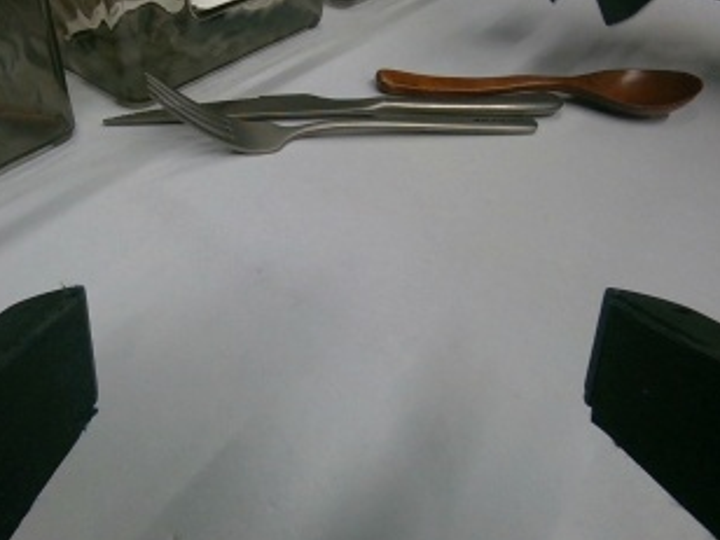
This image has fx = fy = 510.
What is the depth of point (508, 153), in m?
0.240
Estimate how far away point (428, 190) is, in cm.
21.4
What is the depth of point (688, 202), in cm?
23.3
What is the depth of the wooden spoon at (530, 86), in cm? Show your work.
True span ≈ 17.2 cm
Edge pixels: (377, 78), (694, 95)
Apparent span = √((694 − 377)² + (95 − 78)²) = 317 px
Depth = focal length × true span / apparent span = 510 × 17.2 / 317 = 27.7 cm
